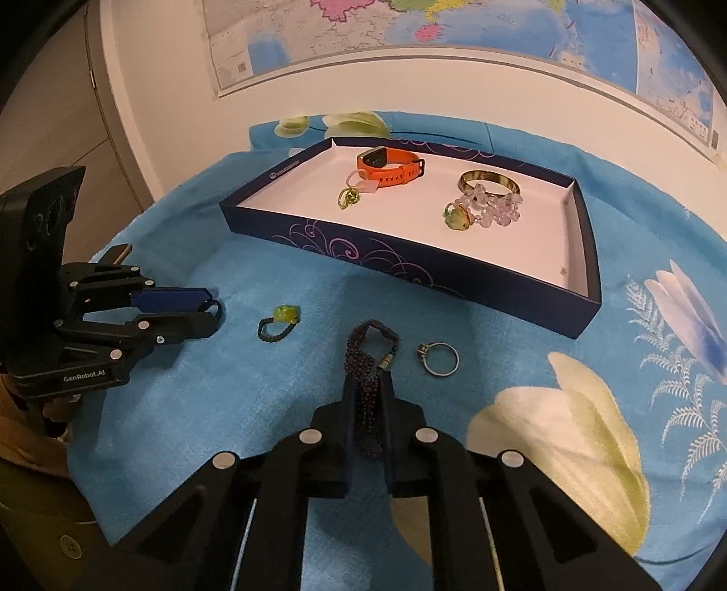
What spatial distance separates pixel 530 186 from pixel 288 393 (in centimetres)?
28.5

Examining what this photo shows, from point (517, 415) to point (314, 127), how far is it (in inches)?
19.25

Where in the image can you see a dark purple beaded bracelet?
[369, 359]

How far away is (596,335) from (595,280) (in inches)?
1.36

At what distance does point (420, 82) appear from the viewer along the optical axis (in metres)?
0.280

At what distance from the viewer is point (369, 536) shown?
0.279ft

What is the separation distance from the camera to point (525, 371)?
12.1 centimetres

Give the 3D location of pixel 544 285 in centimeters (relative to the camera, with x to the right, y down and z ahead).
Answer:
(8.8, -1.4, 11.6)

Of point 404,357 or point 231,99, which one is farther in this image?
point 231,99

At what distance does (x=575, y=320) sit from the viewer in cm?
11.8

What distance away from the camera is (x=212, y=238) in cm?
23.8

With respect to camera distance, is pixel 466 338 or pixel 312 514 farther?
pixel 466 338

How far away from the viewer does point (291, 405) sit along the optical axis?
0.127 m

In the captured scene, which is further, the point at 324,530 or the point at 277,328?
the point at 277,328

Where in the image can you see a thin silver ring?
[440, 359]

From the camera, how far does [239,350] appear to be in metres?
0.150

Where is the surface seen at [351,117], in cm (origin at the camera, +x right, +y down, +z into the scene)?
(-2.1, -30.8, 35.6)

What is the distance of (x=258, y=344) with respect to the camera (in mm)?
152

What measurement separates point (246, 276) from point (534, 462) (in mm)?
211
